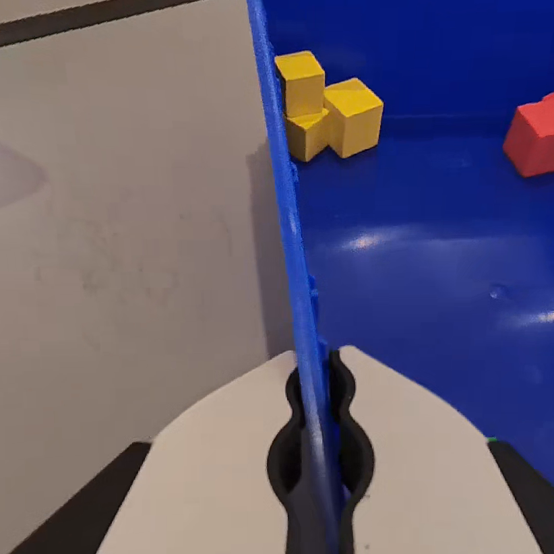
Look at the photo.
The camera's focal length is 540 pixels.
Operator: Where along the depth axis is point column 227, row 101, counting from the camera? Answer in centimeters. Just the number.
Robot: 35
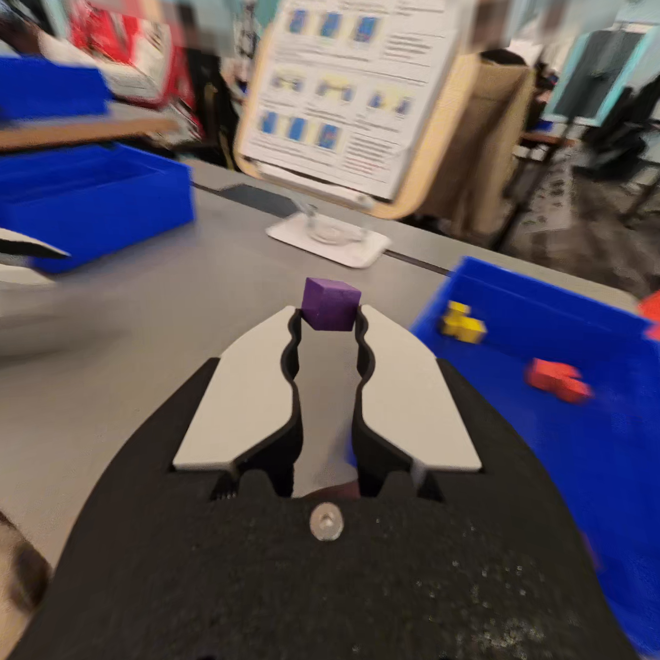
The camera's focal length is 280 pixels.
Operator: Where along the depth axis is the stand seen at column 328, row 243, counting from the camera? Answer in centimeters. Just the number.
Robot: 56
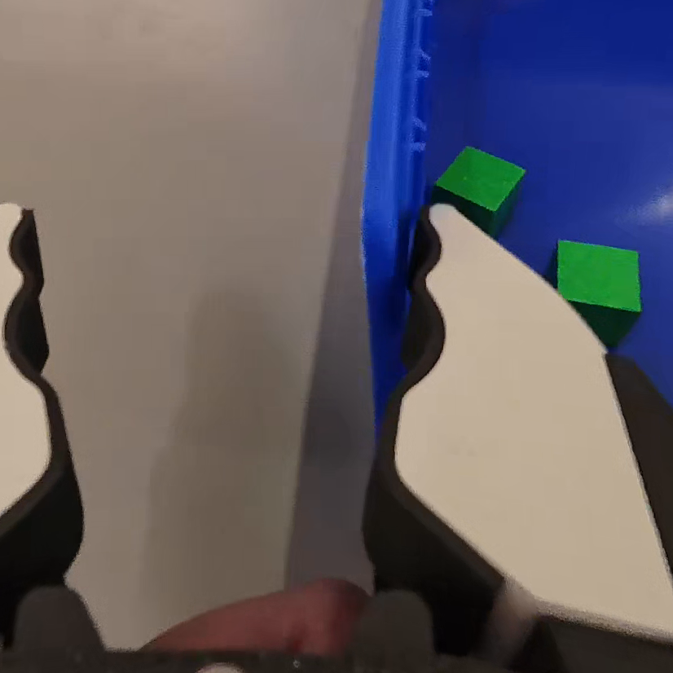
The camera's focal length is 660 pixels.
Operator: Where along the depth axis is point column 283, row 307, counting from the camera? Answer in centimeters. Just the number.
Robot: 21
